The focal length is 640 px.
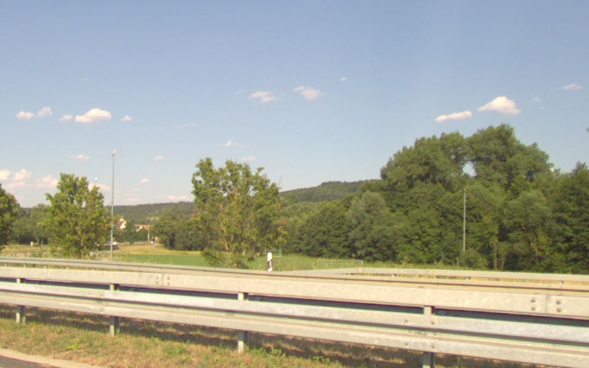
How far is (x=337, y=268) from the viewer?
25.0m

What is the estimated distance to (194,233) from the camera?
39.7 meters

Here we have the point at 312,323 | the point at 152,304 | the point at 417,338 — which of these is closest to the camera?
the point at 417,338

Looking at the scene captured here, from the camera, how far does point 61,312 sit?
7.96m

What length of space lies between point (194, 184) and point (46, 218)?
1410cm

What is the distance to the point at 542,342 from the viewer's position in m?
5.27

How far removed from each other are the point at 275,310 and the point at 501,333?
81.9 inches

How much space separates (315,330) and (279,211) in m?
33.8

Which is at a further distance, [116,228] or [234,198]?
[116,228]

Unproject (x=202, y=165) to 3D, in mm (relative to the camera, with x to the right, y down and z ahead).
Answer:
(-5865, -1171, 40341)

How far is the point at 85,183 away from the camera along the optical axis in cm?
4886

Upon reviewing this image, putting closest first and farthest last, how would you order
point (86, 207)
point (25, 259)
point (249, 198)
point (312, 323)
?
point (312, 323) < point (25, 259) < point (249, 198) < point (86, 207)

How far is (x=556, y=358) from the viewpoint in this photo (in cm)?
525

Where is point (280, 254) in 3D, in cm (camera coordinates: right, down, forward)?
(-94, 444, 4128)

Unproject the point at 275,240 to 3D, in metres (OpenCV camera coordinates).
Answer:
(-1.22, 3.41, 39.49)

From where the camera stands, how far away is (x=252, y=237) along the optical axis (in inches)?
1555

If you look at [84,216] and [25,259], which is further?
[84,216]

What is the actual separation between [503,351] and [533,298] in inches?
441

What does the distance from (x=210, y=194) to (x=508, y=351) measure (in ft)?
120

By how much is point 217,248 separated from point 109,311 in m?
32.7

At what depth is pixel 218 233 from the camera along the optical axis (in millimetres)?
41005

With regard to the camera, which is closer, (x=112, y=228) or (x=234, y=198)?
(x=234, y=198)

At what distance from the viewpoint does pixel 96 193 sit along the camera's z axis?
1896 inches
